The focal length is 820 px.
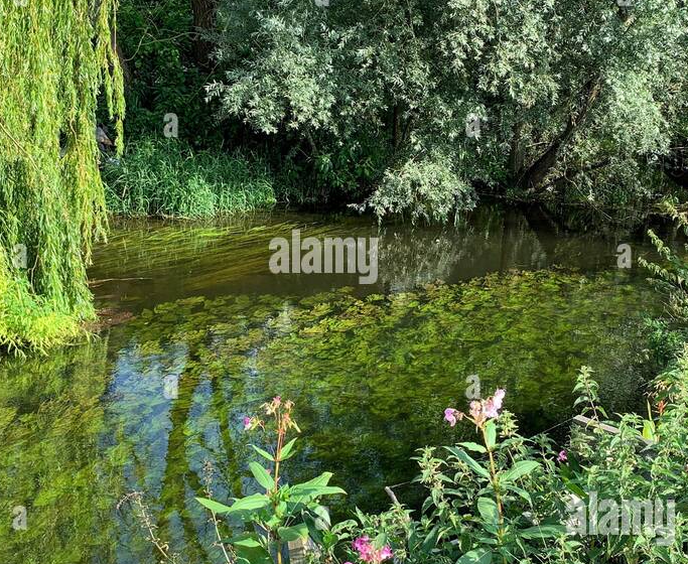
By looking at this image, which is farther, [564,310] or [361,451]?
[564,310]

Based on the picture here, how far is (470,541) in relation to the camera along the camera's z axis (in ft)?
10.6

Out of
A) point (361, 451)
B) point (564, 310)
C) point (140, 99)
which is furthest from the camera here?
point (140, 99)

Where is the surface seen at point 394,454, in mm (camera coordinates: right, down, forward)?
(346, 1195, 5620)

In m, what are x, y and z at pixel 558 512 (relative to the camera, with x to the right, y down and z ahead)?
(0.84, 0.91, 3.21)

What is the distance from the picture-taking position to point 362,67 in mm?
12324

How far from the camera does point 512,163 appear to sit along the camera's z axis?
14.0 meters

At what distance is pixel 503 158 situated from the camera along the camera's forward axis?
46.5 ft

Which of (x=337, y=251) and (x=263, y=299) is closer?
(x=263, y=299)

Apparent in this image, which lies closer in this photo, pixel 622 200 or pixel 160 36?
pixel 622 200

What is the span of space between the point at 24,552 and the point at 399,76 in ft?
30.6

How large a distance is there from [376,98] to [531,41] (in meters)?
2.41

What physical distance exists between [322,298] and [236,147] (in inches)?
259

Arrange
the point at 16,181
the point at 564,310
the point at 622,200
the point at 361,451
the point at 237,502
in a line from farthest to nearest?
1. the point at 622,200
2. the point at 564,310
3. the point at 16,181
4. the point at 361,451
5. the point at 237,502

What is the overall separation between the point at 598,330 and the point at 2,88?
5.88m

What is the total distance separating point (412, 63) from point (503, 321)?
534cm

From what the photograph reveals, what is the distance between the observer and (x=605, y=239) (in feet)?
40.9

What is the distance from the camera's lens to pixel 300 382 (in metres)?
6.91

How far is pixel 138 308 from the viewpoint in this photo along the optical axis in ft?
28.8

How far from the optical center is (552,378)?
6.86m

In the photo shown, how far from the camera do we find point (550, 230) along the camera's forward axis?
13.0 metres

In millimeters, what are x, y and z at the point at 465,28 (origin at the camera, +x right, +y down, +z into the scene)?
(1664, -3463, 11336)

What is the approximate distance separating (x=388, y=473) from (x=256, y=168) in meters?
10.0
